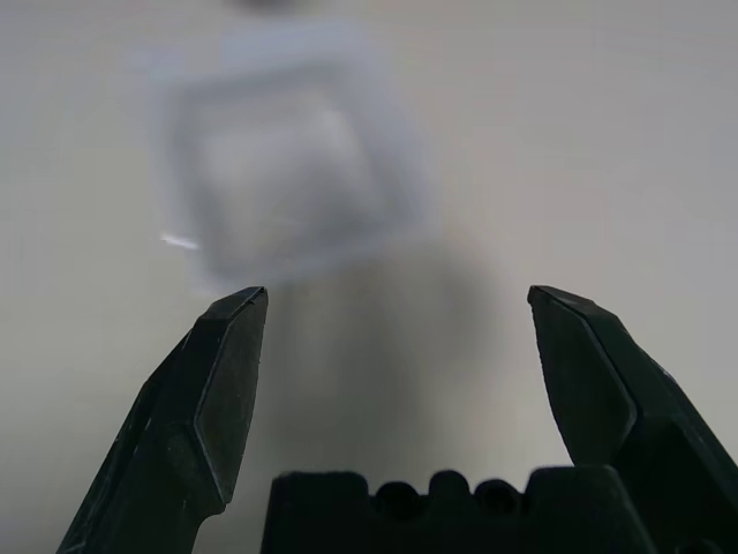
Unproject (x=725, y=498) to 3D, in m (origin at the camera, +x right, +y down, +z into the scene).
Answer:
(0.051, 0.031, 0.063)

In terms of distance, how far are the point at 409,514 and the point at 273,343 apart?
141 mm

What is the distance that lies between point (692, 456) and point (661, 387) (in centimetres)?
1.4

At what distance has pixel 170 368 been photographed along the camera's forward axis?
0.292 feet

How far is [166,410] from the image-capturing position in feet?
0.26

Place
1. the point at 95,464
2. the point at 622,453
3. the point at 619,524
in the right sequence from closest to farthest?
the point at 619,524 < the point at 622,453 < the point at 95,464

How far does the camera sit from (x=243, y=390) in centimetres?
10.5

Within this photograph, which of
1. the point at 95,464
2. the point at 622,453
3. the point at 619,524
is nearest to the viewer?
the point at 619,524

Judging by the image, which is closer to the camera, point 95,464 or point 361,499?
point 361,499

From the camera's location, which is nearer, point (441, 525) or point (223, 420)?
point (441, 525)

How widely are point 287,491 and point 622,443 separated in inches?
2.29

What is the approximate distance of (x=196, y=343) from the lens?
0.09 metres

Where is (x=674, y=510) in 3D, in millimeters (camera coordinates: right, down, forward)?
(50, 37, 72)

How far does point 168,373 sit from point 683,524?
92 mm

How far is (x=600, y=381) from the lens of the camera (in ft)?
0.29

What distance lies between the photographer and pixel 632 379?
3.19 inches

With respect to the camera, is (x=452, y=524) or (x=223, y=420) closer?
(x=452, y=524)

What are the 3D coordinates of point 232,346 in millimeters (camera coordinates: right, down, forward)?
(-28, 15, 98)

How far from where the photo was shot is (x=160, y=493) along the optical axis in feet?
0.24

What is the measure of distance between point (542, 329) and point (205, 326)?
3.26 inches

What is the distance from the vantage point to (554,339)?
0.11 metres

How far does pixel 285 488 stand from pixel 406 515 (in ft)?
0.06

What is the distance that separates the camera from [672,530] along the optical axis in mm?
72
